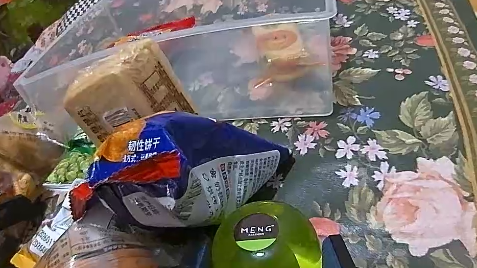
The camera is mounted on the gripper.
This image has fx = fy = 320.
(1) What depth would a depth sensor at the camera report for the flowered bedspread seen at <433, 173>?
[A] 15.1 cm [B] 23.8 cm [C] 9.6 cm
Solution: [A]
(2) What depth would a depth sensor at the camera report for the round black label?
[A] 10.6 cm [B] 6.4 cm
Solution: [A]
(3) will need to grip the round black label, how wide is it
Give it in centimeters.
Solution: 1.6 cm
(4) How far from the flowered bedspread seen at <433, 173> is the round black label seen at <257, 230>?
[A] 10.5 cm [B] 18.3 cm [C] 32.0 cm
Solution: [A]
